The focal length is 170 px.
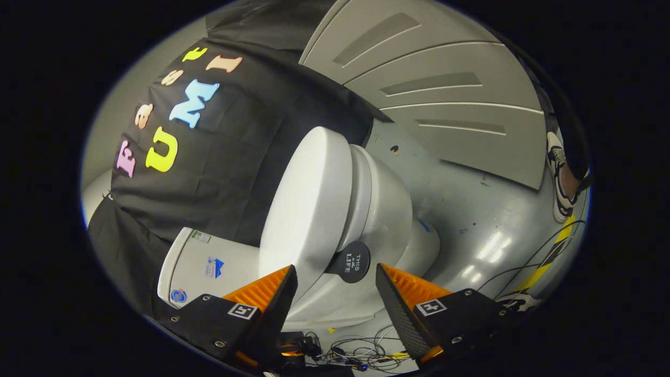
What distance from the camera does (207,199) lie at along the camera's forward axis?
0.832 meters

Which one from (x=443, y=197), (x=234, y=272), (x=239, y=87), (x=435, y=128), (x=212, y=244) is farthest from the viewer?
(x=239, y=87)

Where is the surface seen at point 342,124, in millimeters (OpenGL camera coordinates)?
(45, 423, -950)

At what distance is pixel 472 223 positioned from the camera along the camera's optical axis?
1.054 ft

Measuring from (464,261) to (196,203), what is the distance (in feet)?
4.134

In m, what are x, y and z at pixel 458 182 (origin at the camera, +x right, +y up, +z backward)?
(0.346, 0.022, -0.402)

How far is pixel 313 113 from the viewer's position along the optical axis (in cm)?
88.7

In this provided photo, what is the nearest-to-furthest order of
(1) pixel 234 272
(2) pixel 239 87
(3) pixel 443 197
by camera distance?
(1) pixel 234 272 → (3) pixel 443 197 → (2) pixel 239 87

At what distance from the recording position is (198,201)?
815 mm

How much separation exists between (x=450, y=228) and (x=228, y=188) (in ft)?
3.388

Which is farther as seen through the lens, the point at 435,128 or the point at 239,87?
the point at 239,87

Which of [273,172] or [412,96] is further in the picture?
[273,172]

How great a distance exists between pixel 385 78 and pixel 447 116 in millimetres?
118

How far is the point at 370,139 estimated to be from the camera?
34.41 inches

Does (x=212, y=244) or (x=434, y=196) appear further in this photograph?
(x=434, y=196)

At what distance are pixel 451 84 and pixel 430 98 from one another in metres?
0.060

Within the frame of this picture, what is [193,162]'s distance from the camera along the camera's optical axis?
0.766 meters

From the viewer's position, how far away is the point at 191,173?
0.776 m

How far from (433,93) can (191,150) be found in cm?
113.5

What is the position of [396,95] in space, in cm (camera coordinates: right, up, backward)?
(10.3, 18.2, -24.3)

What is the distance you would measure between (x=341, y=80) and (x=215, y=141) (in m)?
0.839

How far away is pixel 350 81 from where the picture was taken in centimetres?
27.7

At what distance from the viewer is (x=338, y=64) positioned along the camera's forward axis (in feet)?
0.728
